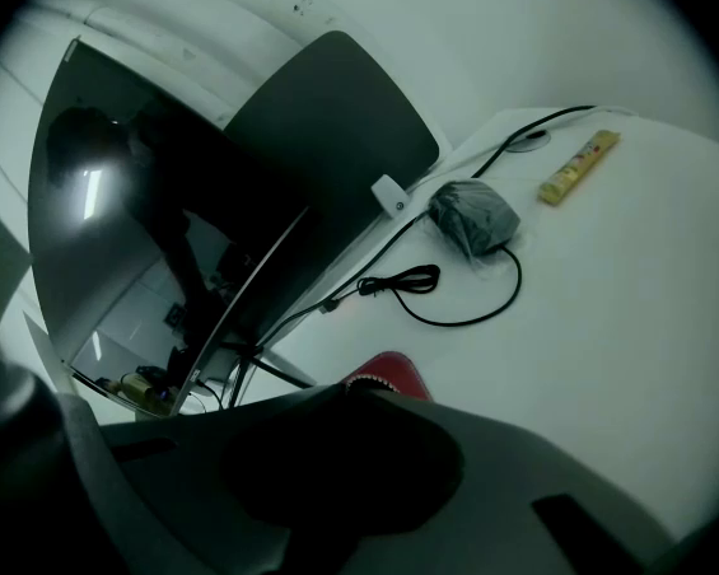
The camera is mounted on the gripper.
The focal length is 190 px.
### Verify: the spot at pixel x=365, y=339 has smaller depth from the camera than the spot at pixel x=472, y=326. Write 1 for yes and 0 for no.
0

### Of the spot at pixel x=401, y=204 and the spot at pixel x=283, y=378, which sits deeper in the scene?
spot at pixel x=401, y=204

### Estimate the distance from the camera to the spot at pixel x=377, y=181. Answer in centimetres. Number only.
26

### The spot at pixel x=264, y=144 vs the spot at pixel x=443, y=394: is the first one nearer the camera? Write 1 for yes and 0 for no.
0

### Checking: how far is the spot at pixel x=283, y=378 from the spot at pixel x=377, y=181? Answer in centimetres. Number only.
31

### Not the pixel distance, the real one: how far is the spot at pixel x=264, y=144 from the spot at pixel x=472, y=326? Answer in centimetres. Number only.
30

